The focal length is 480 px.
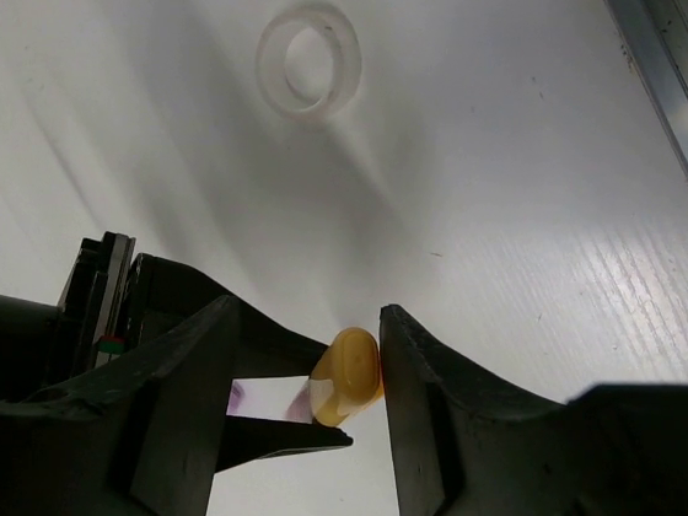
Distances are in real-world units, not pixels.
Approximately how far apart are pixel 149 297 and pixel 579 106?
183mm

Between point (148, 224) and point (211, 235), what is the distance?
60 mm

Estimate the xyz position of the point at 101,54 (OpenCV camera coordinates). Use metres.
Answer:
(-0.160, -0.134, 0.309)

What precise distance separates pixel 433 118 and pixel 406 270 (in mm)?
81

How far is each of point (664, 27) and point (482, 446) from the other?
195mm

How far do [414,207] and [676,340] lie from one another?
131 millimetres

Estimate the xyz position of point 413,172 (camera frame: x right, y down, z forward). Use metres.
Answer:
(0.034, -0.043, 0.243)

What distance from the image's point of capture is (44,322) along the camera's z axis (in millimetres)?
151

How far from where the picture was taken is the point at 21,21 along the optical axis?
332 millimetres

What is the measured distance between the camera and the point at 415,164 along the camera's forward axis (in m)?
0.24

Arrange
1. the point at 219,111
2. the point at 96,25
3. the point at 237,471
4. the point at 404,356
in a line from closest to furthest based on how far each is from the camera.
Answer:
the point at 404,356 < the point at 219,111 < the point at 96,25 < the point at 237,471

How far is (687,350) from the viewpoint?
215 mm

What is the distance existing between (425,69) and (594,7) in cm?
6.9

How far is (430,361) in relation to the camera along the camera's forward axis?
95mm

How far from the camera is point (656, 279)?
0.21 meters

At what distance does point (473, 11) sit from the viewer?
20.6 cm

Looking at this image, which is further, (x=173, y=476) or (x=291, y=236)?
(x=291, y=236)

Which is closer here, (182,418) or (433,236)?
(182,418)

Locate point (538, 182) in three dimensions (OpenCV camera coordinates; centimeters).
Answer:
(8.7, -3.4, 21.8)

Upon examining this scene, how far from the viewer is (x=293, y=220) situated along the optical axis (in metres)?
0.28

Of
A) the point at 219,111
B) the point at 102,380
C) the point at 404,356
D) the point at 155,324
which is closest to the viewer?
the point at 102,380

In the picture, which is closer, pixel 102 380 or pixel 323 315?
pixel 102 380

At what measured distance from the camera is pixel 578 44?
0.19 m
